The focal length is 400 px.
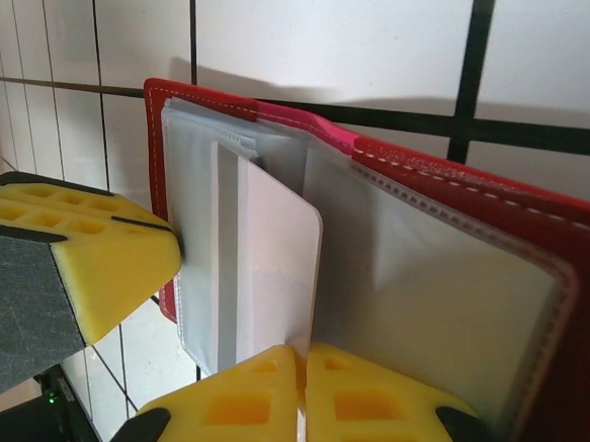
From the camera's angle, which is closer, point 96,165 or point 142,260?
point 142,260

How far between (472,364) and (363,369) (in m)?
0.019

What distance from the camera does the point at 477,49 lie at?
0.070 metres

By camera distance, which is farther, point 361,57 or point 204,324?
point 204,324

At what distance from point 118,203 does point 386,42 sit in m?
0.113

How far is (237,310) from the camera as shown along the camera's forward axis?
0.117 metres

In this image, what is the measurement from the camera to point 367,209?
0.271 ft

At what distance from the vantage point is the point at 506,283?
0.207ft

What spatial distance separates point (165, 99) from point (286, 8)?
56mm

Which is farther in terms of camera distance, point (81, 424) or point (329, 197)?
point (81, 424)

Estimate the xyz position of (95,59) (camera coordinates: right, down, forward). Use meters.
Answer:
(-0.106, -0.086, 0.209)

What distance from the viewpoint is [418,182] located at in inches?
2.84

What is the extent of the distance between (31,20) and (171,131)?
0.837 ft

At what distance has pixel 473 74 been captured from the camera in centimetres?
7.1

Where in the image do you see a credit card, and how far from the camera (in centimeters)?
[273,266], 9.7 centimeters

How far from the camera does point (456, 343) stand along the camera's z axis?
0.072 m

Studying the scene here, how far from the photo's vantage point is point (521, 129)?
6.7 cm

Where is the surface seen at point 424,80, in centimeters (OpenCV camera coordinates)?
(2.5, -2.8, 7.8)
